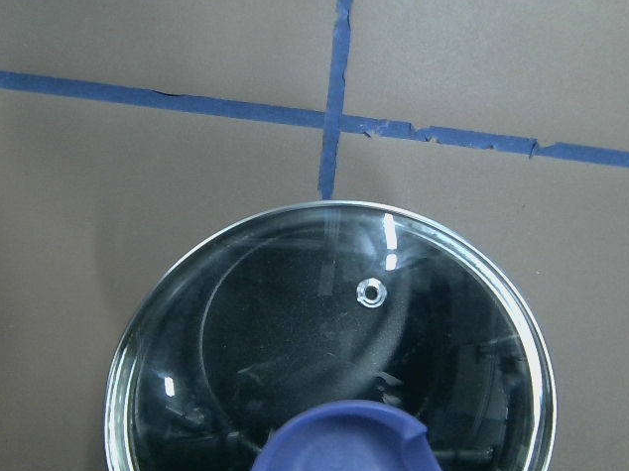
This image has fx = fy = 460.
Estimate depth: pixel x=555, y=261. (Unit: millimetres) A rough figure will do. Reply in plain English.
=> The camera depth at pixel x=555, y=261 is 292 millimeters.
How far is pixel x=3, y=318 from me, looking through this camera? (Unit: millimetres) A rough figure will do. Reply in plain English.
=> Pixel x=3, y=318 sits 274 millimeters from the camera.
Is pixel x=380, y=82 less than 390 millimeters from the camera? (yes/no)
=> yes
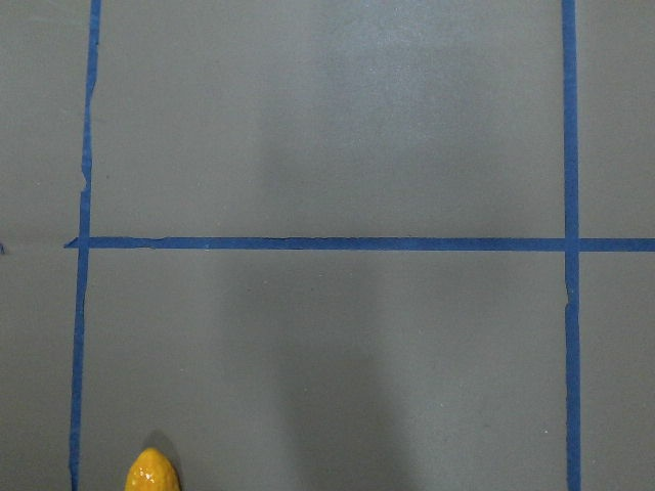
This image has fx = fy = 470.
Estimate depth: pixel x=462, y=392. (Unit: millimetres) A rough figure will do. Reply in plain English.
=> The camera depth at pixel x=462, y=392 is 364 millimeters.
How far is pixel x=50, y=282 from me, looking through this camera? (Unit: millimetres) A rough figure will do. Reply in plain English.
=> Pixel x=50, y=282 sits 416 millimeters from the camera.
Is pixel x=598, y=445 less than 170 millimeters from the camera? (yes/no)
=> no
